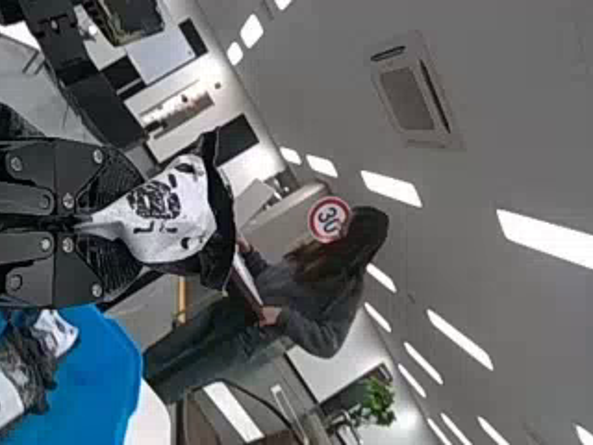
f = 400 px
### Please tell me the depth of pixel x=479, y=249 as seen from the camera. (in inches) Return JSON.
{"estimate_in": 145.9}

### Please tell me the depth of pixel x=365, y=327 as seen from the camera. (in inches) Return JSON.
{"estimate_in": 386.7}

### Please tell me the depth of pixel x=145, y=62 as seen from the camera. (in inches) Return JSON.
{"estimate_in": 282.2}

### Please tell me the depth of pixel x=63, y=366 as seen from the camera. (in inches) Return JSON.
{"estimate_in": 21.0}

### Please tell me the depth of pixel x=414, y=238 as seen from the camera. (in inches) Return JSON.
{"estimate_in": 194.9}

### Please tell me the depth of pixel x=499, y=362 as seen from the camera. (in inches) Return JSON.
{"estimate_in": 186.5}

